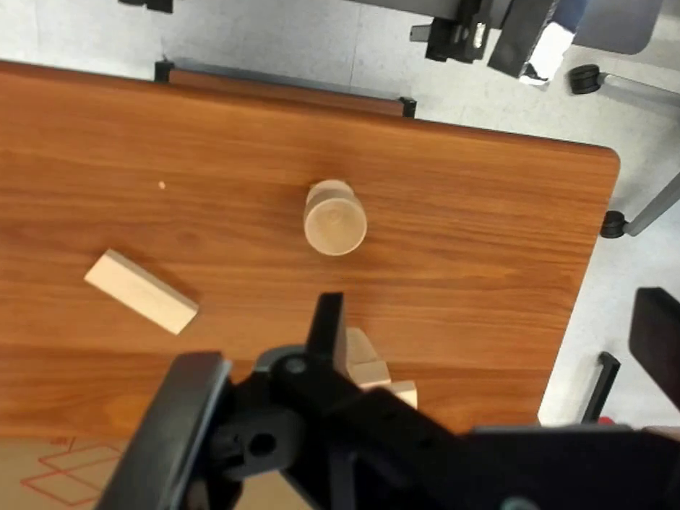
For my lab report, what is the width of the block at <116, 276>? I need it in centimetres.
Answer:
It measures about 3.4 centimeters.
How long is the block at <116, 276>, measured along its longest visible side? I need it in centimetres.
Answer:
8.8 centimeters, roughly.
